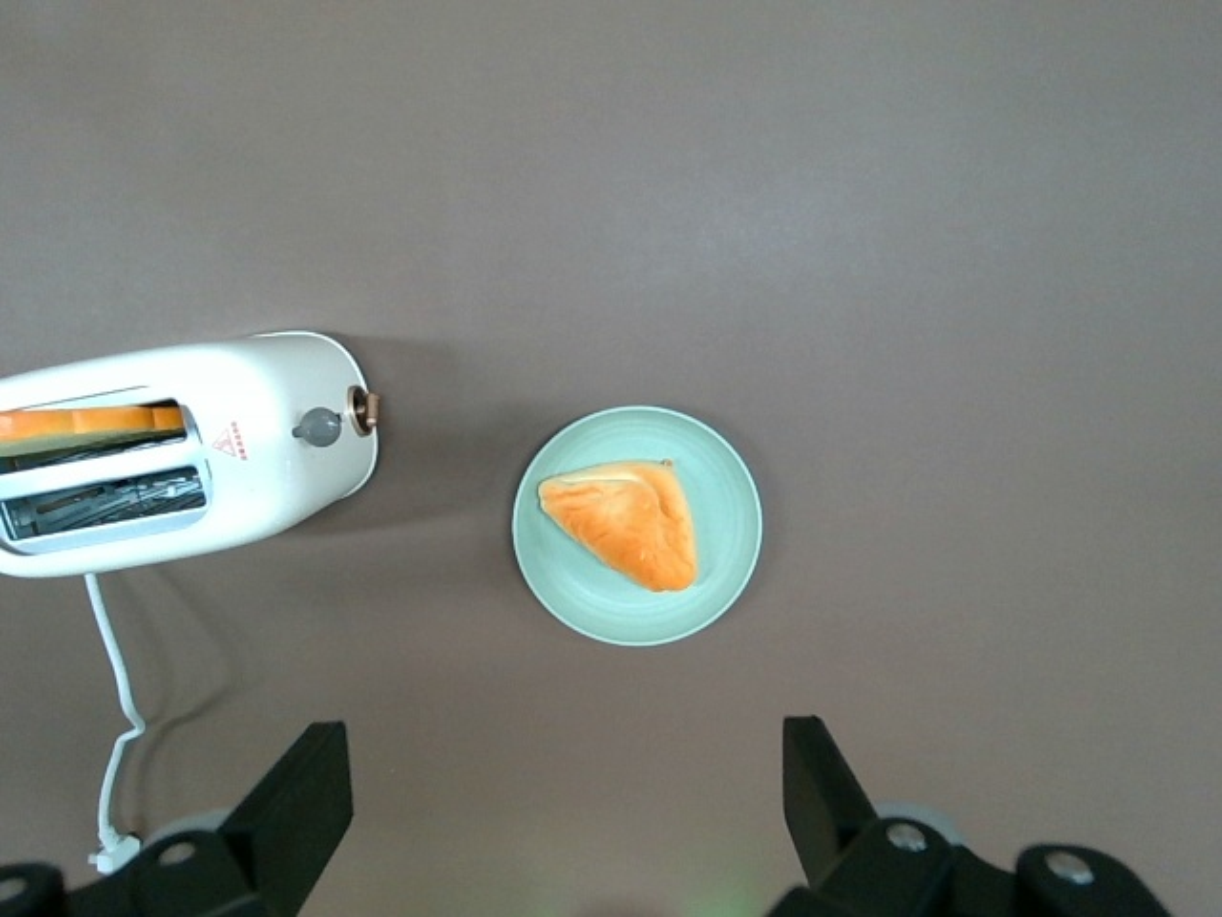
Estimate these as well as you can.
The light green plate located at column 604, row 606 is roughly 0.199 m across.
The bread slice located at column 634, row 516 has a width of 0.092 m.
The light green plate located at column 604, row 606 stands 0.017 m high.
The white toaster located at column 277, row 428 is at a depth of 0.443 m.
